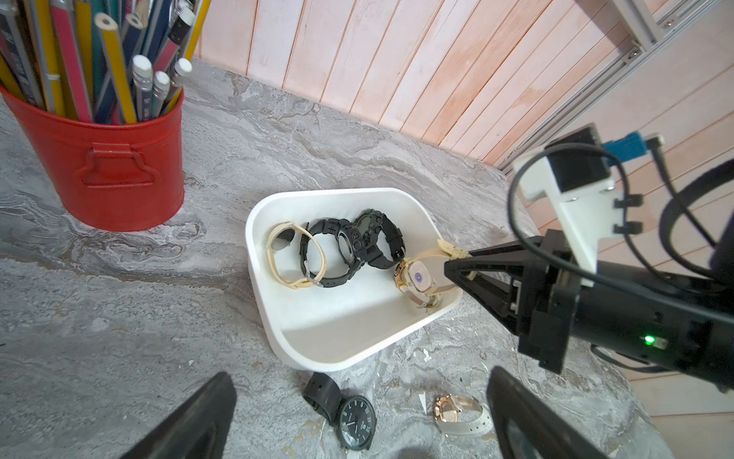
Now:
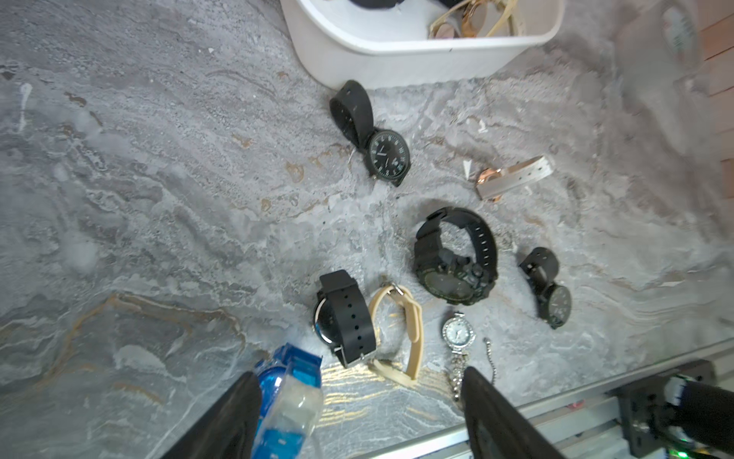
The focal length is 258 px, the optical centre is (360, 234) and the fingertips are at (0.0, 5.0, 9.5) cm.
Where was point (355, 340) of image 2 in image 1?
out of view
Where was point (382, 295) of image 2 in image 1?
out of view
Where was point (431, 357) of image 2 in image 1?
out of view
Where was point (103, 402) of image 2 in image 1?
out of view
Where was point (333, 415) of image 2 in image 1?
out of view
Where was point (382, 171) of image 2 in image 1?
[353, 441]
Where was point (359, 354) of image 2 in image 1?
out of view
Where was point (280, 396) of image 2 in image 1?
out of view
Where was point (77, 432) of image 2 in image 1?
out of view
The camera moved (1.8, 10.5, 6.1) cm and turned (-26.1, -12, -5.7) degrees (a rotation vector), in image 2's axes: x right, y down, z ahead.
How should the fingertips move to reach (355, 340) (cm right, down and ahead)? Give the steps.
In image 1: out of view, so can't triangulate
Depth ≈ 15.2 cm
Right of the camera ≈ -0.3 cm
Down from the camera ≈ 5.9 cm
Offset = (right, down, depth) - fingertips = (-0.3, 5.9, 15.2) - (0.0, 5.0, 9.5) = (-0.3, 0.9, 5.7) cm
Would the fingertips close on that exact spot? no
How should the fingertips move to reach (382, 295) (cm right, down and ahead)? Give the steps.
In image 1: out of view, so can't triangulate
Depth ≈ 19.4 cm
Right of the camera ≈ 1.7 cm
Down from the camera ≈ 4.3 cm
Offset = (right, down, depth) - fingertips = (1.7, 4.3, 19.4) - (0.0, 5.0, 9.5) = (1.7, -0.7, 9.9) cm
Would the fingertips close on that exact spot? no
